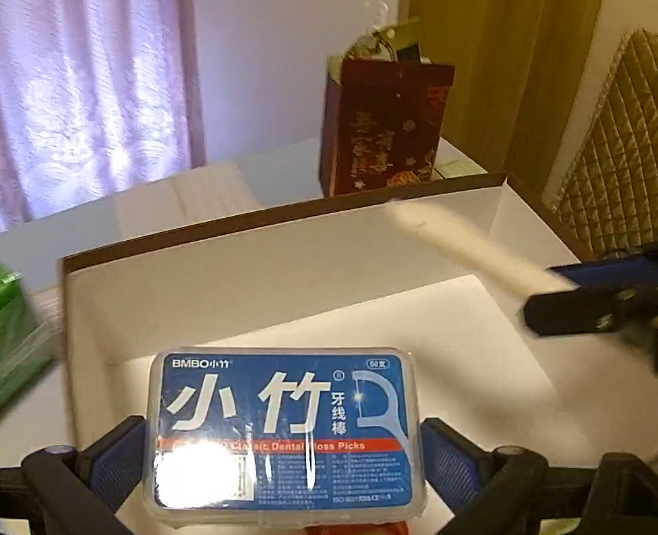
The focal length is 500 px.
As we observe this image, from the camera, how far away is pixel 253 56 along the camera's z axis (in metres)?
0.971

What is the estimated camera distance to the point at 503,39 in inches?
27.20

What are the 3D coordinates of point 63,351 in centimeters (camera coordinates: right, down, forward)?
(-13.8, 4.3, 23.4)

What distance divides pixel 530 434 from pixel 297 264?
22.0 centimetres

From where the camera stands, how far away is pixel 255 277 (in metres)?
0.356

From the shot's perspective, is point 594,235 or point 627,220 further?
point 594,235

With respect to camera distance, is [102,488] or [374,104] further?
[374,104]

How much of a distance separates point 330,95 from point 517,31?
445 mm

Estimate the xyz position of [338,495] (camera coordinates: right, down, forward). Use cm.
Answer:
(0.3, 6.2, 12.7)

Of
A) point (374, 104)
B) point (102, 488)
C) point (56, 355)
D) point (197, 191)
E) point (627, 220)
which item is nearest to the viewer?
point (102, 488)

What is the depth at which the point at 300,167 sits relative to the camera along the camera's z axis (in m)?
0.570

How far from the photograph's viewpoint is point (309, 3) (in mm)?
732

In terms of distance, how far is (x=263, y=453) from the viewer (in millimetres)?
131

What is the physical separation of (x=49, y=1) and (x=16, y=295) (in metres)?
1.063

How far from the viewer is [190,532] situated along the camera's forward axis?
274mm

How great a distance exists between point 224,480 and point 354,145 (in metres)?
0.374

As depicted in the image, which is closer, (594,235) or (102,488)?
(102,488)

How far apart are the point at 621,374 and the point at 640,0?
30.66 inches

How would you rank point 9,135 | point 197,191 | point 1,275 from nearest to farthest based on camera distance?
point 1,275, point 197,191, point 9,135

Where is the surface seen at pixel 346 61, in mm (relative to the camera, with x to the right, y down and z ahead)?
(17, -171, 394)

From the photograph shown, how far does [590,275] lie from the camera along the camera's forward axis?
197 millimetres

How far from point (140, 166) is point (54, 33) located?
0.508m

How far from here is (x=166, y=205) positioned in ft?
1.665
